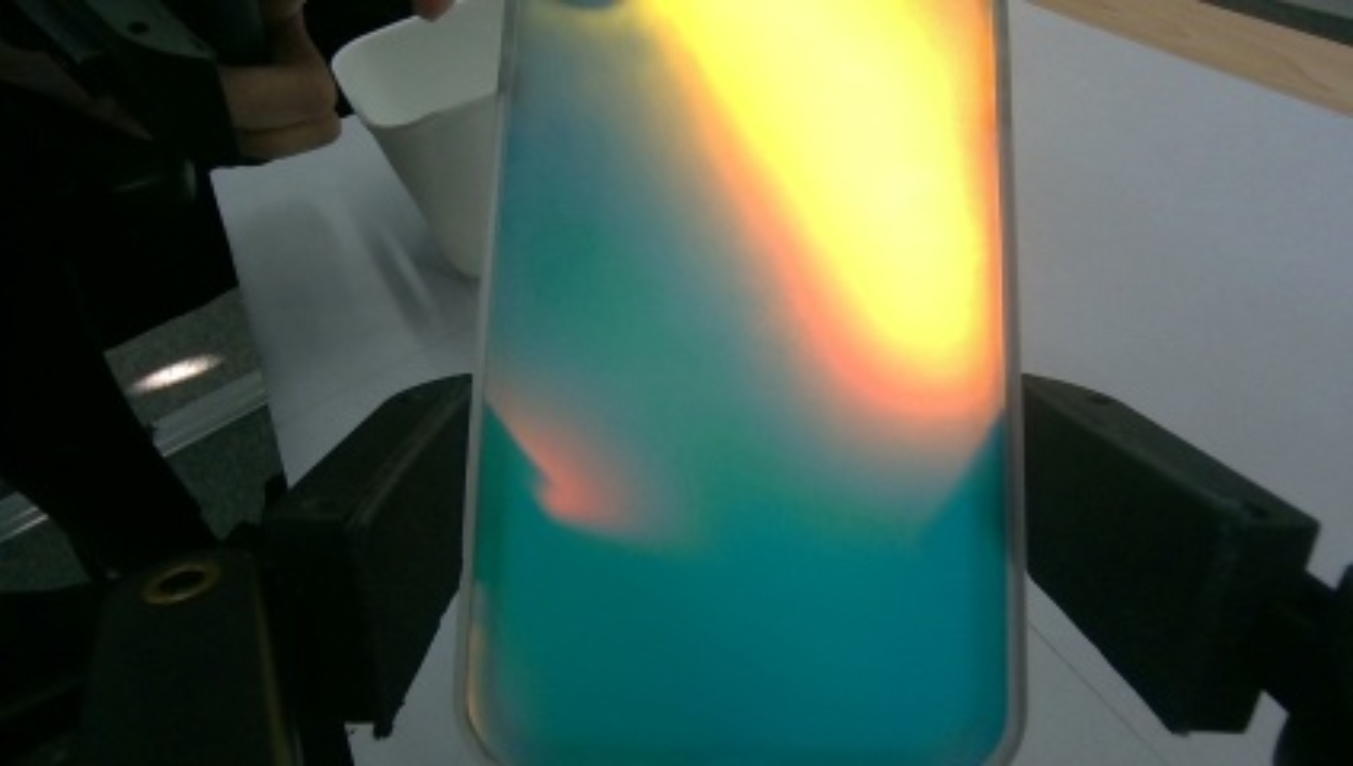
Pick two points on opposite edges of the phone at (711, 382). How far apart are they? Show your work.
Actual size ≈ 6.3 cm
Edges: (477, 382), (1013, 382)
Apparent size = 1013 - 477 = 536 px
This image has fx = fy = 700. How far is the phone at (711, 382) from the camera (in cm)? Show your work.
Depth = focal length · actual size / apparent size = 700 · 6.3 / 536 = 8.2 cm
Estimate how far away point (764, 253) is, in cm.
8.4
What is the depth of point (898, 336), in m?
0.083
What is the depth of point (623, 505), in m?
0.080
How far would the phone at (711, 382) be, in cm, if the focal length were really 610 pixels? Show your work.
Depth = focal length · actual size / apparent size = 610 · 6.3 / 536 = 7.2 cm
